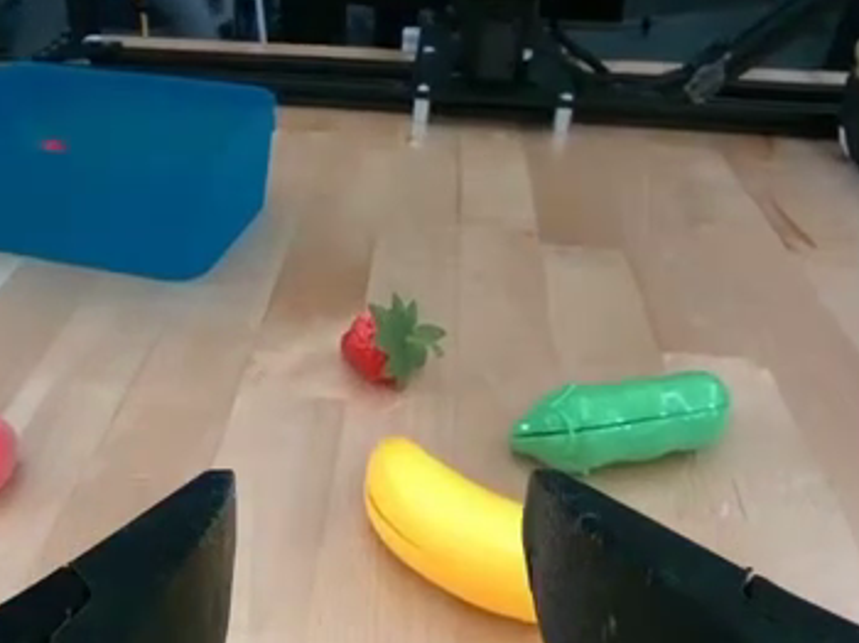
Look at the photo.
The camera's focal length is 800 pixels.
Q: If you cut out the blue tupperware and the small red toy strawberry located at 386,344 and pasted them in a row keeping their left-to-right order, which would be leftmost, the small red toy strawberry located at 386,344 or the blue tupperware?
A: the blue tupperware
Q: Which piece, right or left, would the banana land in if the picture were sliced top to bottom at a point between the blue tupperware and the banana?
A: right
Q: Moving straight from the camera at a steady speed, which of the banana or the blue tupperware would be reached later?
A: the blue tupperware
Q: Suppose you tipped the photo onto its side so its top edge faced right. Which of the small red toy strawberry located at 386,344 or the blue tupperware would sit nearer the left edge?
A: the small red toy strawberry
